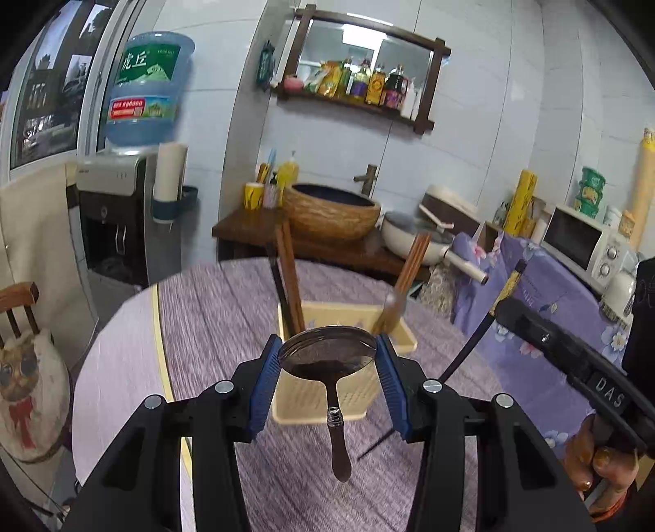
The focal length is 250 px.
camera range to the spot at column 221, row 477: 41mm
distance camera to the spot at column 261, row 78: 684mm
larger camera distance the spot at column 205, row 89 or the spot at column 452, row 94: the spot at column 452, row 94
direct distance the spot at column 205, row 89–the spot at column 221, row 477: 964mm
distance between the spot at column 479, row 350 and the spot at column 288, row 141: 1249mm
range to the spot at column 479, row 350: 853mm
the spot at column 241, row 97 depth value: 672mm
